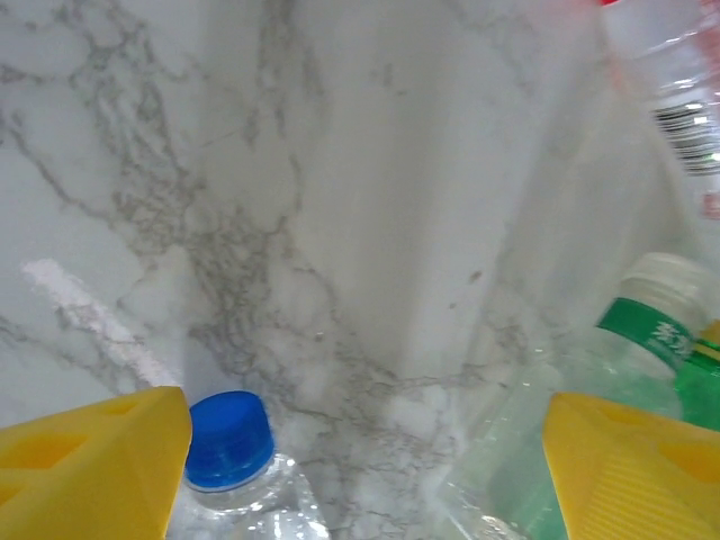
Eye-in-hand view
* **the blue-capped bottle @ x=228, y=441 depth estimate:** 13.7 cm
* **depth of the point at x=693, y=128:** 16.4 cm
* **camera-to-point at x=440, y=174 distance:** 17.3 cm
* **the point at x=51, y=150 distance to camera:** 12.6 cm
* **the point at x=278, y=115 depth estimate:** 14.5 cm
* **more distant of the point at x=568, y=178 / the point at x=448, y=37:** the point at x=568, y=178
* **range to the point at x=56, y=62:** 12.0 cm
